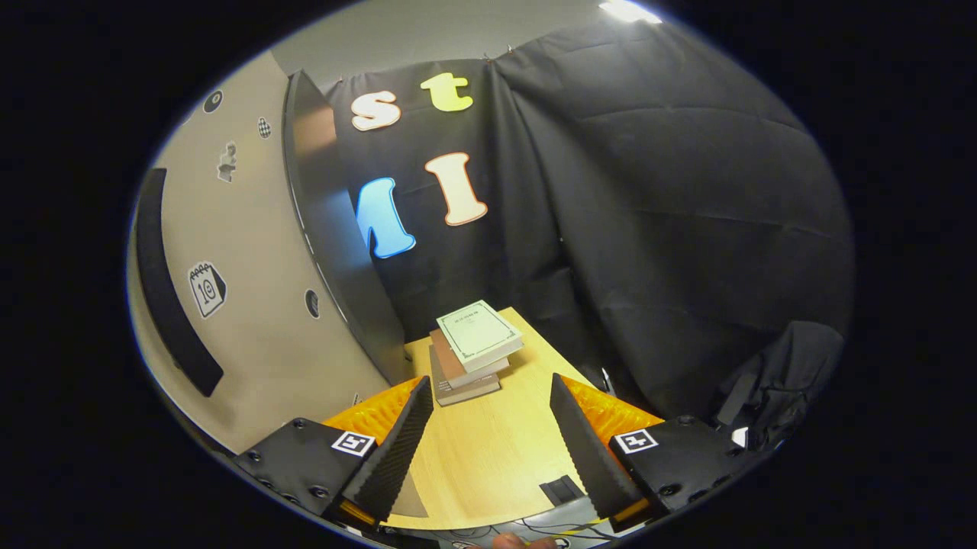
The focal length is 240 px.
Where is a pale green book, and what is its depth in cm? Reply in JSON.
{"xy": [483, 336], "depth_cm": 59.8}
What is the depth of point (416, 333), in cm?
87.9
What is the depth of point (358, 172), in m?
0.66
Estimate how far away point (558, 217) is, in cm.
80.7
